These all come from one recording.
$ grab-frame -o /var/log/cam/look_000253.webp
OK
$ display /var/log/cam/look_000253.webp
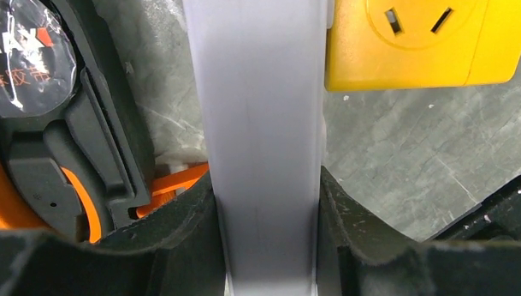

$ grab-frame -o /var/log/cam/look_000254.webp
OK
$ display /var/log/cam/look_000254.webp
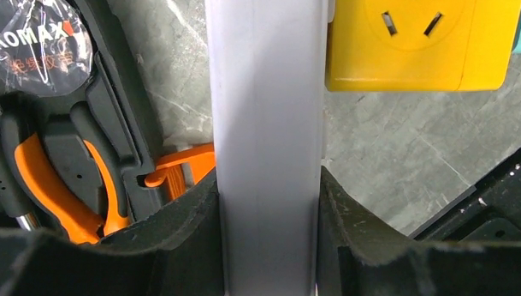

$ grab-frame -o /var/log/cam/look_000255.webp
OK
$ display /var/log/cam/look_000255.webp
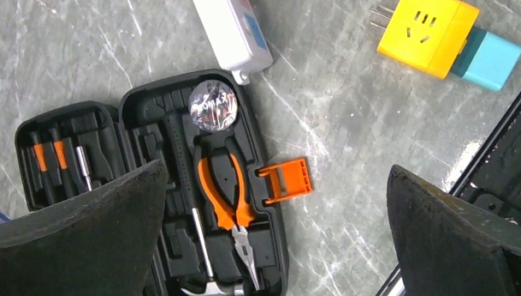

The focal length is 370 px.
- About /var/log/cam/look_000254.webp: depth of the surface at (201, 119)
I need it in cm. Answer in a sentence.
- The surface at (201, 119) appears at a camera distance of 21.3 centimeters.
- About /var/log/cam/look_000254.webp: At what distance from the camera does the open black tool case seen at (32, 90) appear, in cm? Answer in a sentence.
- The range from the camera to the open black tool case seen at (32, 90) is 18.0 centimeters.
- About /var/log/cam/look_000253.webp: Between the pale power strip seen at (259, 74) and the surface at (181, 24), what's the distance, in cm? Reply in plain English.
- Straight-line distance, the pale power strip seen at (259, 74) to the surface at (181, 24): 8.3 centimeters.
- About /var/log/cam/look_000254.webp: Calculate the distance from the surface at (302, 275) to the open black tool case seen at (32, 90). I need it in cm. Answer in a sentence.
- The actual distance between the surface at (302, 275) and the open black tool case seen at (32, 90) is close to 15.1 centimeters.
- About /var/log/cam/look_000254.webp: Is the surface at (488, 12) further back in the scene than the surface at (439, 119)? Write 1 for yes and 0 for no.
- 0
